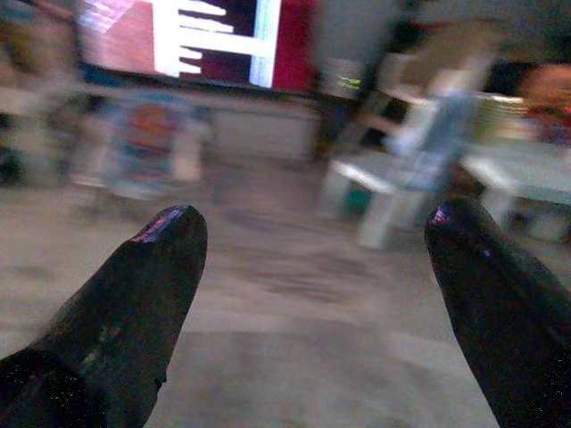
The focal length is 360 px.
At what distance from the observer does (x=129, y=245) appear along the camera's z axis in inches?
3.01

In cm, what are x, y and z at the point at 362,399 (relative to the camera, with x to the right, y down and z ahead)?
(19.5, 47.2, 89.9)

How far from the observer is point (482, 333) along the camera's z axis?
0.08 m

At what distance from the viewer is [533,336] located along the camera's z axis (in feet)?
0.21

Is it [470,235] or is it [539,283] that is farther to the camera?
[470,235]

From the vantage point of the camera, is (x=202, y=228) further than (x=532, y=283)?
Yes

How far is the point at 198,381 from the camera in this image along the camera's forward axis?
876 millimetres

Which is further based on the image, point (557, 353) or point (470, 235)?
point (470, 235)

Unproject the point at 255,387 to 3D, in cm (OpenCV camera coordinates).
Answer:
(-7.2, 43.4, 88.5)

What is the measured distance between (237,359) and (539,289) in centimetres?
96.4

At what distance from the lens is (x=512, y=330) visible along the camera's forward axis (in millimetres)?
69

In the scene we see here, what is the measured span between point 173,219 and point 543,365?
0.08m

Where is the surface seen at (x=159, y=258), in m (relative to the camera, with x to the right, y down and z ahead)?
(-0.027, 0.010, 0.077)

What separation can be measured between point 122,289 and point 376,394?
1.00 m

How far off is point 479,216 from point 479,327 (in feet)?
0.09

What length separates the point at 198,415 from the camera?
821 mm

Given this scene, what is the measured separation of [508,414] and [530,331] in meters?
0.02

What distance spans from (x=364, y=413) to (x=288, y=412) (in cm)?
18.6

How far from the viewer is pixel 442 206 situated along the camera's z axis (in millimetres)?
93

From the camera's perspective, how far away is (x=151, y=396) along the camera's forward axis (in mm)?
71

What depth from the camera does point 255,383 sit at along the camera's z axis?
0.89m
